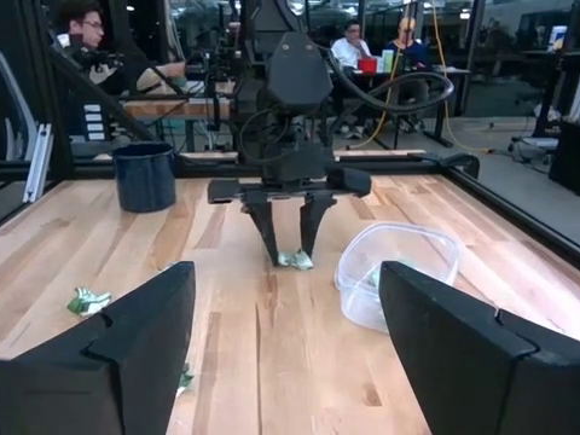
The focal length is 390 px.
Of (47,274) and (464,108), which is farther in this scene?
(464,108)

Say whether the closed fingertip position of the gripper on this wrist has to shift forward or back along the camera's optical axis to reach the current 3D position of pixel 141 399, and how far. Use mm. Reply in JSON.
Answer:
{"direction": "back", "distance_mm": 43}

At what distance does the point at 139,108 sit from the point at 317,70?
1417 mm

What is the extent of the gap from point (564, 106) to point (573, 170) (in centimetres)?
96.2

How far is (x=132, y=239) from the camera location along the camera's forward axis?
0.506 metres

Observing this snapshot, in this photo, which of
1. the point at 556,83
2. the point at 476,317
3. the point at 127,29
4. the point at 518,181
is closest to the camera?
the point at 476,317

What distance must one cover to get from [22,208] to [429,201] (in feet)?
2.123

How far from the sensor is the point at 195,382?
0.296m

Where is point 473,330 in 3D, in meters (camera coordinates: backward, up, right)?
(-0.072, -0.020, 0.032)

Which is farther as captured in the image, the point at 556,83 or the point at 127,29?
the point at 556,83

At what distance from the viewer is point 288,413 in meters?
0.274

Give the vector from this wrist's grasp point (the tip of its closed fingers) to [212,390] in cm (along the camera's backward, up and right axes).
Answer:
(-17.9, -11.1, -6.0)

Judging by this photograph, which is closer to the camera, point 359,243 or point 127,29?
point 359,243

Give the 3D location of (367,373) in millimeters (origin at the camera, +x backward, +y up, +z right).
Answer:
(-311, -122, 60)

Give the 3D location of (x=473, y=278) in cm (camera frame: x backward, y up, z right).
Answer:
(-44.4, -6.6, 19.8)

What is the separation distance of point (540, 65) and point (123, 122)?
457.8 cm

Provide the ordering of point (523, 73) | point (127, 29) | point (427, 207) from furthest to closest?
point (523, 73), point (127, 29), point (427, 207)

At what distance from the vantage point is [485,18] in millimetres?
3868

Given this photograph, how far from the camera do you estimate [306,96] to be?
1.165ft

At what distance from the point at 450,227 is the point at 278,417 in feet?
1.276

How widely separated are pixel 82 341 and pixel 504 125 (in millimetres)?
5273

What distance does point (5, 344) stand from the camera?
1.050 feet

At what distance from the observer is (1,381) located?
3.3cm

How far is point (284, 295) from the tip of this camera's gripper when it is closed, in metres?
0.299

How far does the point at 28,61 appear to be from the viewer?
2.051ft

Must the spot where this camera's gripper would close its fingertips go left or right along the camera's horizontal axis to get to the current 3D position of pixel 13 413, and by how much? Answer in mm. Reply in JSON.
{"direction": "left", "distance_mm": 28}

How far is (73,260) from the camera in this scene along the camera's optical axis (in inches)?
17.80
